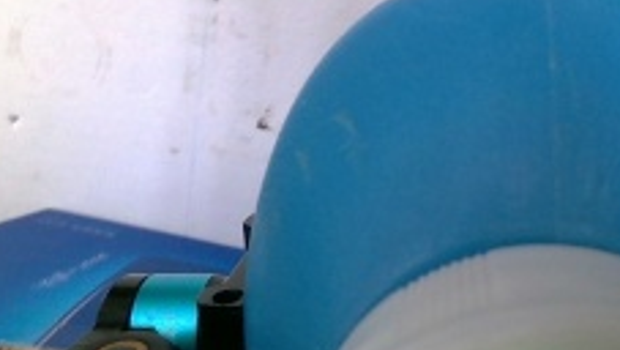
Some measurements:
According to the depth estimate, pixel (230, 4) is 14.3 in from the camera.
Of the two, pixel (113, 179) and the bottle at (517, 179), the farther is pixel (113, 179).
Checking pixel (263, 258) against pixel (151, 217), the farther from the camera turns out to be pixel (151, 217).
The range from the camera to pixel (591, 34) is 3.3 in.
